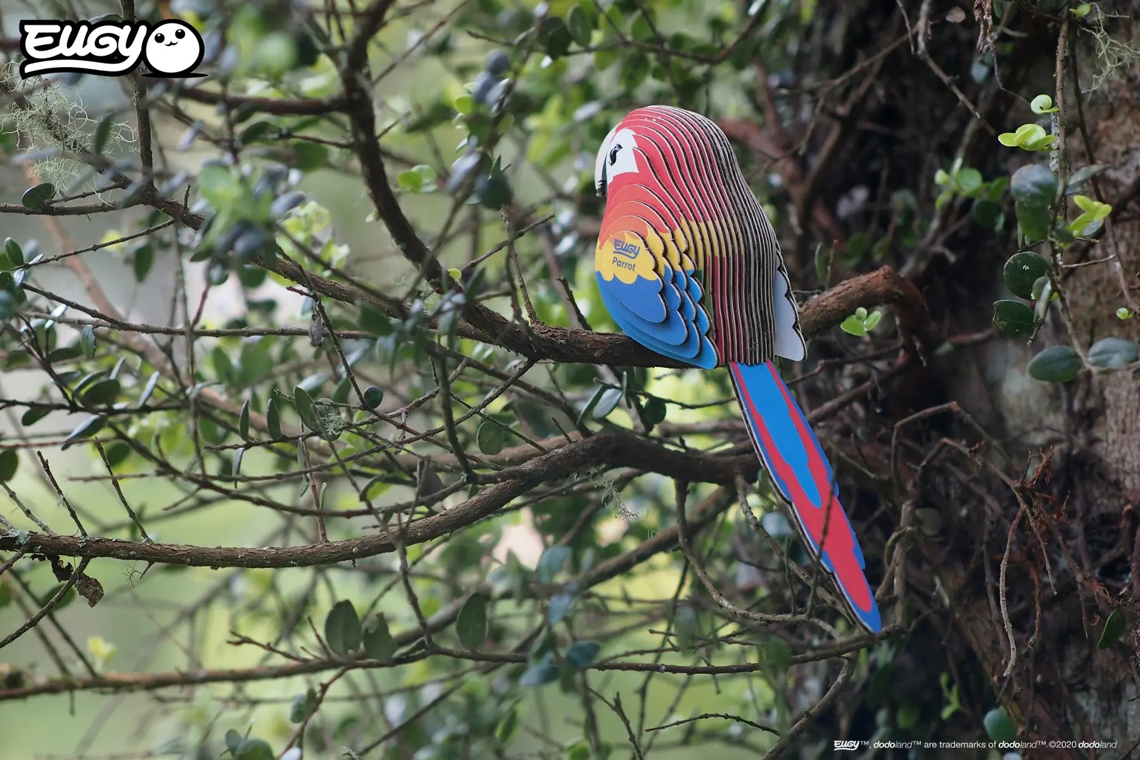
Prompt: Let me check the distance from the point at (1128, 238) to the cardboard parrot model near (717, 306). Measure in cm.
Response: 5.2 cm.

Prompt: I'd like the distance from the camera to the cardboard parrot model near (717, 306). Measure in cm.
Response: 11.4 cm.

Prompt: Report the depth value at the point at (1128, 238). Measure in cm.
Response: 13.3 cm.

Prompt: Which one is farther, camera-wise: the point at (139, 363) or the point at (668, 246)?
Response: The point at (139, 363).

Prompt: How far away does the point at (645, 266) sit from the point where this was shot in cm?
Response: 11.5 cm.

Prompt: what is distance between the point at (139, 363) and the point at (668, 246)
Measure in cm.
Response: 7.5 cm.

